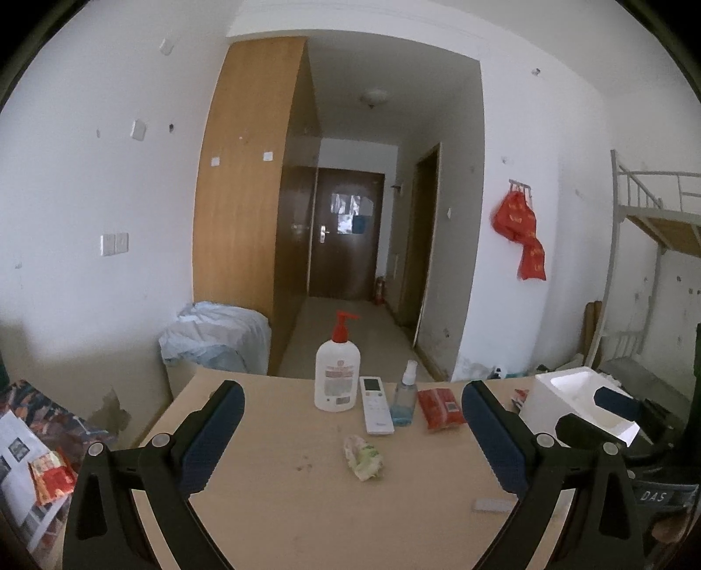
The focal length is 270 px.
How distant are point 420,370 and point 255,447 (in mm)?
2007

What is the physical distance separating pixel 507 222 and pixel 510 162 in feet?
1.519

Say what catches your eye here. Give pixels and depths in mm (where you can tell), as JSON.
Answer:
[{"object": "white remote", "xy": [376, 404], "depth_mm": 495}, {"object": "crumpled green-and-white packet", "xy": [364, 456], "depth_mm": 351}, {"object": "red soft pack", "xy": [440, 408], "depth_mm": 460}, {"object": "white pump bottle", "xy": [336, 377], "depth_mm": 463}, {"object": "white foam box", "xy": [578, 406]}, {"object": "small blue spray bottle", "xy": [404, 399], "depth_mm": 450}]

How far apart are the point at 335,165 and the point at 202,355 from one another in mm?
3477

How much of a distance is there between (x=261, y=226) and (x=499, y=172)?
1557 mm

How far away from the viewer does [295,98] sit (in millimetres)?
1363

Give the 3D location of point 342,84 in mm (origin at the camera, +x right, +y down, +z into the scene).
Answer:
(-92, -2081, 1913)

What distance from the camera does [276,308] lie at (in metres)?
1.787

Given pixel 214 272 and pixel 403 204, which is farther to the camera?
pixel 403 204

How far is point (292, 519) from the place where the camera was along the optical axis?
251 millimetres

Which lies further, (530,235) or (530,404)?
(530,235)

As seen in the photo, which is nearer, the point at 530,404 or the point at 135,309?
the point at 530,404

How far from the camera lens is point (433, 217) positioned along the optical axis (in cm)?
229.0

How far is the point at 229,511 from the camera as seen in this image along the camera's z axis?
0.792 ft

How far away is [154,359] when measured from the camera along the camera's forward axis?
114.1 cm

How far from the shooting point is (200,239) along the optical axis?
150.5 centimetres

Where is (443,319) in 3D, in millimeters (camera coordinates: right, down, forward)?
(710, 112, 2022)

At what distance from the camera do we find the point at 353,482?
1.074 feet
